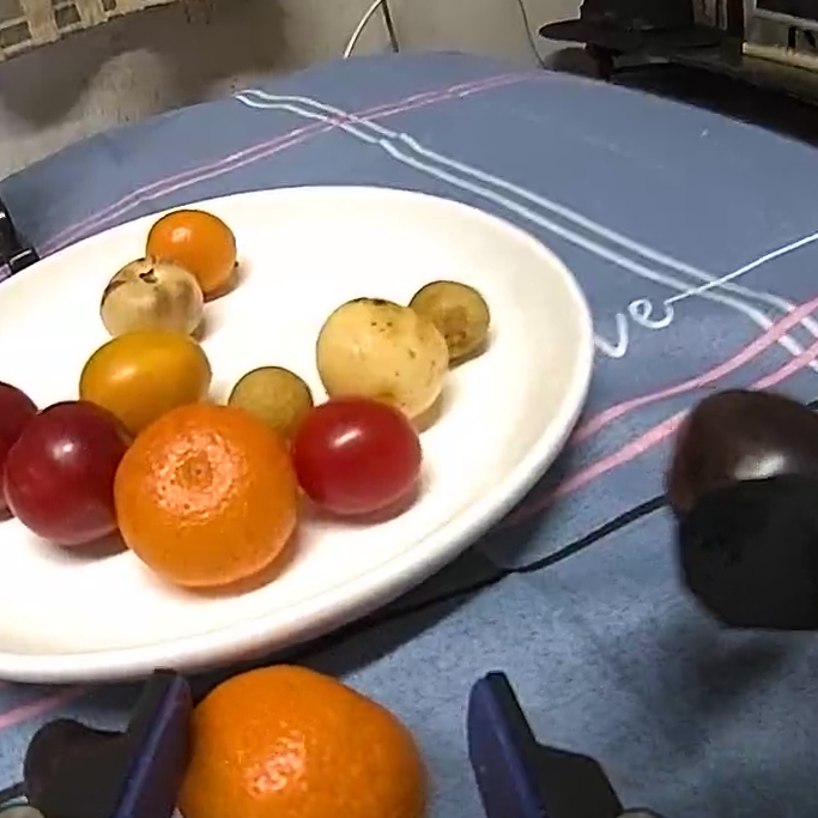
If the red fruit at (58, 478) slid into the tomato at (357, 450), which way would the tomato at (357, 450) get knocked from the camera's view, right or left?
right

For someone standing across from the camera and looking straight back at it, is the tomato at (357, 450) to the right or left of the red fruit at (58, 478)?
left

